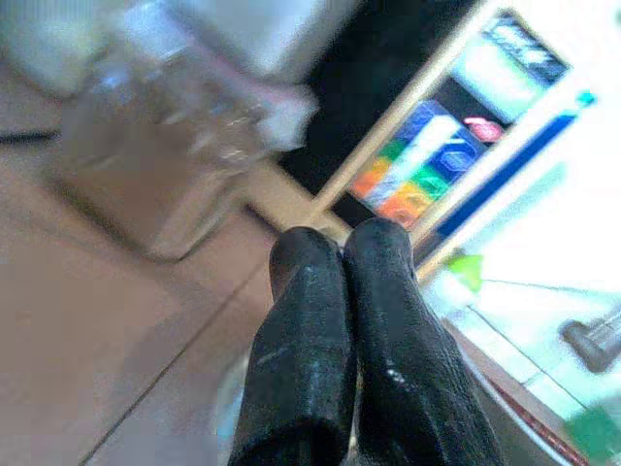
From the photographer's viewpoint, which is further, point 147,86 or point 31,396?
point 147,86

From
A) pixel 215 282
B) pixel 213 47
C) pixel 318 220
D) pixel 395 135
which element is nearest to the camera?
pixel 213 47

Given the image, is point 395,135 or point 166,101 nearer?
point 166,101

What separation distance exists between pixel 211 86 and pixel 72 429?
18.1 centimetres

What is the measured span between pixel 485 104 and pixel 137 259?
0.289 metres

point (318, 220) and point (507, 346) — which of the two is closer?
point (318, 220)

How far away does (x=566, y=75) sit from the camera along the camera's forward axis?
0.955 feet

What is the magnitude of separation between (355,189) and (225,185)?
146 mm

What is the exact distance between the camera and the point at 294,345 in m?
0.059

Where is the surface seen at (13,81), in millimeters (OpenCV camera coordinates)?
(-242, -124, 313)

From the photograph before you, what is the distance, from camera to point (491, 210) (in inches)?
13.50

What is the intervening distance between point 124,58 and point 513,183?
303 millimetres

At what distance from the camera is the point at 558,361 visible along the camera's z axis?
55.5 centimetres

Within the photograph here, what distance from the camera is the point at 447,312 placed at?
453 mm

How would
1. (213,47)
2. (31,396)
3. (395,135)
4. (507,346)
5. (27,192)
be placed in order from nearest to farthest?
(31,396)
(213,47)
(27,192)
(395,135)
(507,346)

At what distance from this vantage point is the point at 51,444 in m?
0.161

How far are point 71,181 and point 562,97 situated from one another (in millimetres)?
357

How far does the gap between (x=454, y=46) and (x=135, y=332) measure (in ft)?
0.995

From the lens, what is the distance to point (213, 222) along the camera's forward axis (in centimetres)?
27.5

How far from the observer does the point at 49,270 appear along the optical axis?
0.707 ft

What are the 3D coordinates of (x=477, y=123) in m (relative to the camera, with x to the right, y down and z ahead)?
(0.135, -0.090, 0.318)

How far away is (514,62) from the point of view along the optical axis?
295 millimetres

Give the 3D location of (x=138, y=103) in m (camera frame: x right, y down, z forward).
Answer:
(-0.099, -0.074, 0.218)
